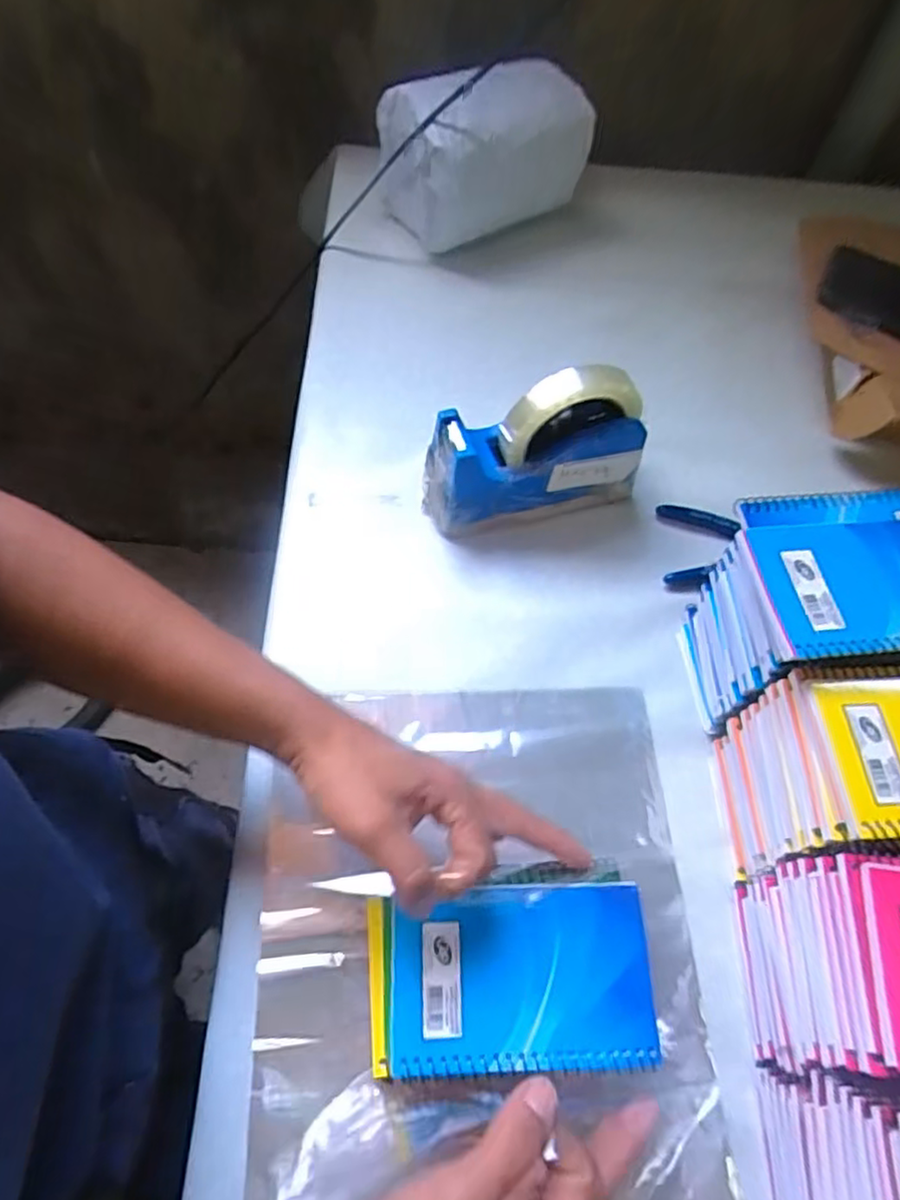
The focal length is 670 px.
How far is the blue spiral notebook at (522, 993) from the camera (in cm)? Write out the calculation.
Edges: (389, 980), (651, 980)
True span: about 13.2 cm
Apparent span = 651 - 389 = 262 px
Distance = focal length * true span / apparent span = 670 * 13.2 / 262 = 33.8 cm
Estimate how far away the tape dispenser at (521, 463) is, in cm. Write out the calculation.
Edges: (422, 483), (647, 430)
True span: about 17.0 cm
Apparent span = sqrt((647 - 422)^2 + (483 - 430)^2) = 231 px
Distance = focal length * true span / apparent span = 670 * 17.0 / 231 = 49.3 cm
